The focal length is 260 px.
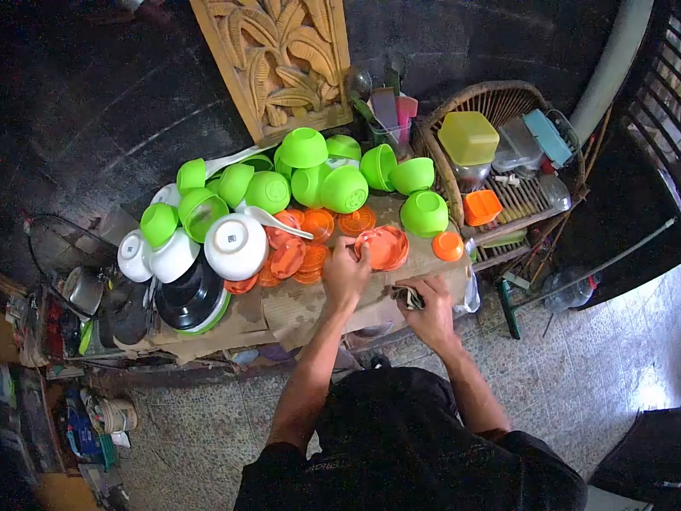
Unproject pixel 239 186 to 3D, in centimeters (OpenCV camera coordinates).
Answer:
(-22.6, -15.3, 53.8)

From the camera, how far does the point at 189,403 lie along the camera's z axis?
1.321 m

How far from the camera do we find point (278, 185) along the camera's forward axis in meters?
0.545

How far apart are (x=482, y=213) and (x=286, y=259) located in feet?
1.522

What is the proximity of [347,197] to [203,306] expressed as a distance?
40.1cm

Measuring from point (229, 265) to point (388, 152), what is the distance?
433 millimetres

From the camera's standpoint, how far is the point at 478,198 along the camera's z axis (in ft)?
1.890

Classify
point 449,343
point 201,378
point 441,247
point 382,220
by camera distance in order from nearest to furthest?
point 449,343
point 441,247
point 382,220
point 201,378

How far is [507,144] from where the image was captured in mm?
610

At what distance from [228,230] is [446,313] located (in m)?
0.449

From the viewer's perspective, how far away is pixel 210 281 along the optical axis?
53.8 cm

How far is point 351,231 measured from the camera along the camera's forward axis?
0.574 metres

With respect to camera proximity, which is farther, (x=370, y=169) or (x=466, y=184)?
(x=466, y=184)

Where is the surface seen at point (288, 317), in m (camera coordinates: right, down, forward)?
(-0.108, 0.128, 0.523)

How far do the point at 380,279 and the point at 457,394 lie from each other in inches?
10.93

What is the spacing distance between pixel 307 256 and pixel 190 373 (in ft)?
4.681

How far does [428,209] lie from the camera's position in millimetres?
525

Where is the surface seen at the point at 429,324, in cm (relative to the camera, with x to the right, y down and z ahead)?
(14.7, 11.5, 40.7)

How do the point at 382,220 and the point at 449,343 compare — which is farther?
the point at 382,220

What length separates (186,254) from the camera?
522mm

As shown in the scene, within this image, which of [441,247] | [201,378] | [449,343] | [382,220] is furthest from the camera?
[201,378]

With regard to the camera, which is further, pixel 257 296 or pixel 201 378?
pixel 201 378

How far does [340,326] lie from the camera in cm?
43.6
